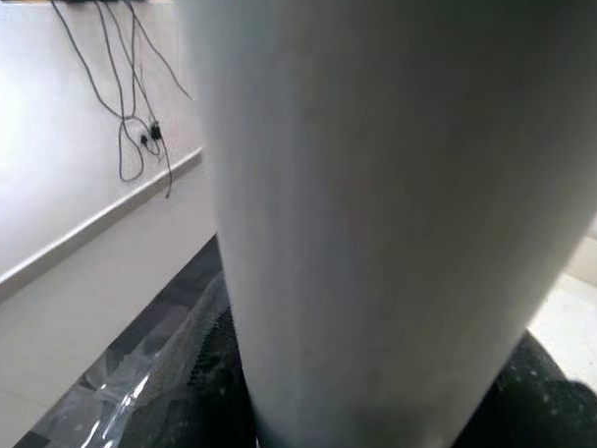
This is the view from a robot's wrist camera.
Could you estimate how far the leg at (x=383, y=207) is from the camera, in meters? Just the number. 0.049
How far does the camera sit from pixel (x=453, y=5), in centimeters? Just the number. 4.0
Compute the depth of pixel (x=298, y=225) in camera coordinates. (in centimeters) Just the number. 5.2
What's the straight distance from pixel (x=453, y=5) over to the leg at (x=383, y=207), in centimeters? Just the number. 2.2
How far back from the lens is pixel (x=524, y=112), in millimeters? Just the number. 43
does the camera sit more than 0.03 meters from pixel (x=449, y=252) Yes.
